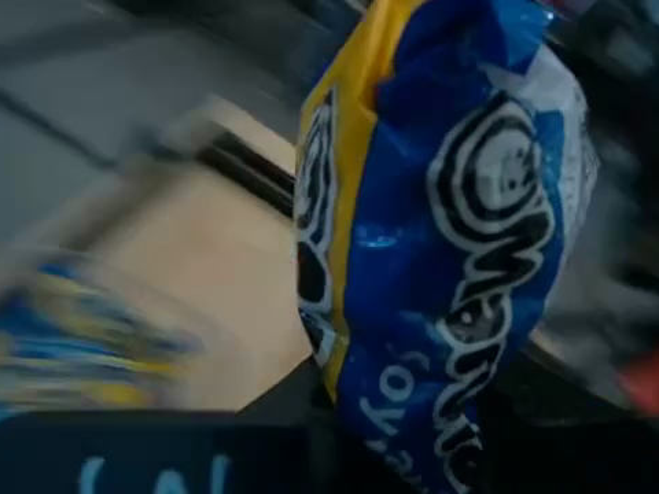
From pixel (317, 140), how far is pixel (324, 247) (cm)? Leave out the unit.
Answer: 1.7
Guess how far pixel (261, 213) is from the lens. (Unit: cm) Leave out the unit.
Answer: 64.3
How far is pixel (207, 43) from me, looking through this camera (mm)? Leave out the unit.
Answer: 2682
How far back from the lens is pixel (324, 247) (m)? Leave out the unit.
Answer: 0.067
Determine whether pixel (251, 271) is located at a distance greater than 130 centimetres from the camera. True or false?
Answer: False
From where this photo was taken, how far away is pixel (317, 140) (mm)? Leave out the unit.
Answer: 70
